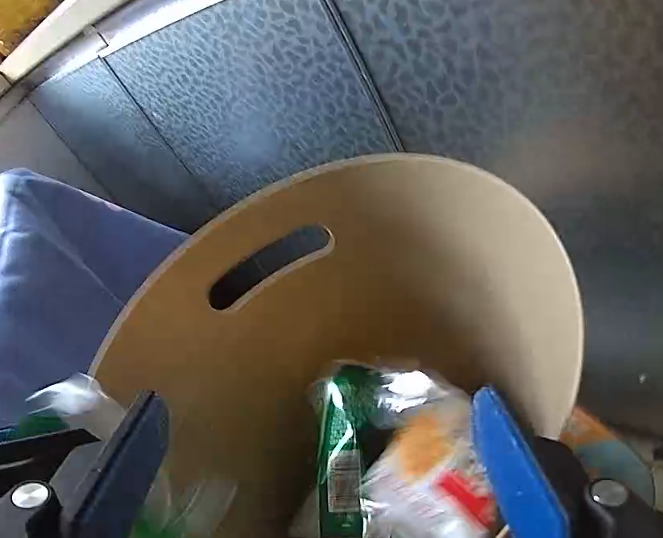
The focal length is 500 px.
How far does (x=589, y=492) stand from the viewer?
0.234 feet

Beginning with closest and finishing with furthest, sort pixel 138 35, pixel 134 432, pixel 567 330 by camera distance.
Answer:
pixel 134 432 → pixel 567 330 → pixel 138 35

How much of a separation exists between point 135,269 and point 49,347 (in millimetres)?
285

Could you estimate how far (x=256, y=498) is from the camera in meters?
0.26

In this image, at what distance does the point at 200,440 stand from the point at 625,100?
12.72 inches

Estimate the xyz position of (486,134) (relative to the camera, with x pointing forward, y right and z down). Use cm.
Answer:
(34.7, 11.6, -10.0)

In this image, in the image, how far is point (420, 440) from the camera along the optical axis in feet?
0.70

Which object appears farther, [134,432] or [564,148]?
[564,148]

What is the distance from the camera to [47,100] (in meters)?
0.75

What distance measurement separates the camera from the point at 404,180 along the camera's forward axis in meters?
0.21

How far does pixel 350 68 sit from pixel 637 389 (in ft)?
1.52

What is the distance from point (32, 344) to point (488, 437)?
0.24m

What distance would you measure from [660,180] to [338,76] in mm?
260

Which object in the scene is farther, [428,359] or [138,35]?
[138,35]

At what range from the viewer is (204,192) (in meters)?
0.69

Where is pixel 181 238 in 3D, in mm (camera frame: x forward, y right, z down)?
(594, -186, -38)

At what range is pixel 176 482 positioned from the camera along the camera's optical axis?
0.23 meters

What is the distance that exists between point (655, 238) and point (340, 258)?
0.814 ft

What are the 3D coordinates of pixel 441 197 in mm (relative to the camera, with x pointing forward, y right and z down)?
(200, 46, -30)

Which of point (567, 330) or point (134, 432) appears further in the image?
point (567, 330)

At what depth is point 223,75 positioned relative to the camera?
0.46 m

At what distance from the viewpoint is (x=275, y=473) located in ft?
0.92

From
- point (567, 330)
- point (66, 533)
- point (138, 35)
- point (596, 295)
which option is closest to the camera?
point (66, 533)
